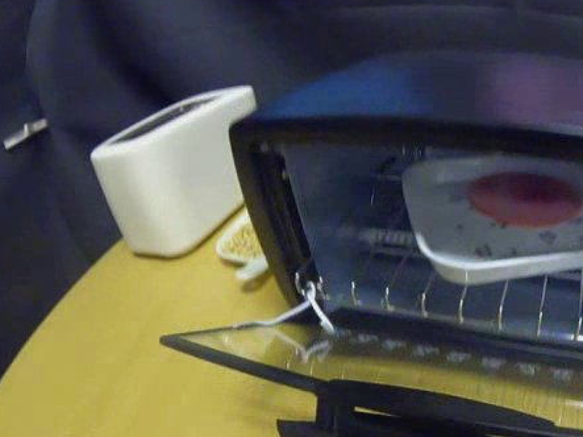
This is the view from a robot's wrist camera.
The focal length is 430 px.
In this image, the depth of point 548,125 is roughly 14.7 centimeters.
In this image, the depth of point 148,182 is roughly 45.5 centimeters.
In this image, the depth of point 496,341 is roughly 22.7 centimeters.
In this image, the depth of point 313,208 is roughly 28.3 centimeters.
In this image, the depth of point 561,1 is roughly 46.7 centimeters.
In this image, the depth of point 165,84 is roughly 76.4 centimeters.
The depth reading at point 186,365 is 33.5 centimeters.
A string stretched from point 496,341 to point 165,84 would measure 76.0 centimeters.
